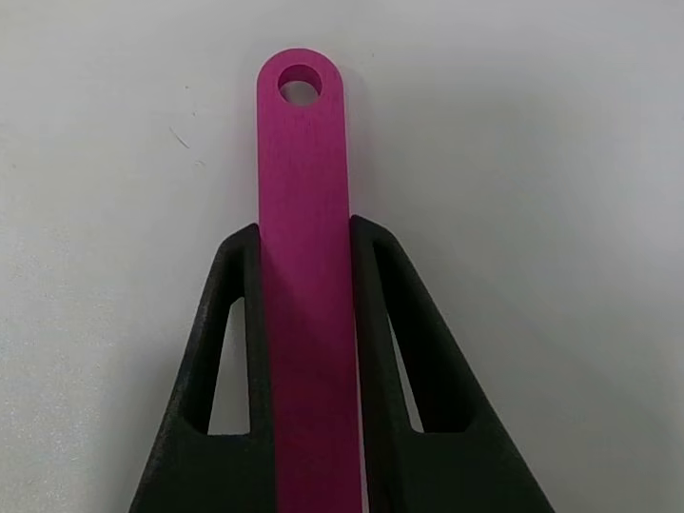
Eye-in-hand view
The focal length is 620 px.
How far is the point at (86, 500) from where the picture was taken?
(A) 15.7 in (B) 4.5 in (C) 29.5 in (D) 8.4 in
(B)
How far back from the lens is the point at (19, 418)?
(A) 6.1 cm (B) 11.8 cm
(B)
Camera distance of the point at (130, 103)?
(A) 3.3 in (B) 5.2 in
(B)
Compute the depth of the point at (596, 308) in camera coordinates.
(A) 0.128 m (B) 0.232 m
(A)
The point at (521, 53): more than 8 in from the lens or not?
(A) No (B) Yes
(A)
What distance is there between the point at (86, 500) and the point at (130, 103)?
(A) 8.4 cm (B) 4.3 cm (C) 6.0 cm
(A)
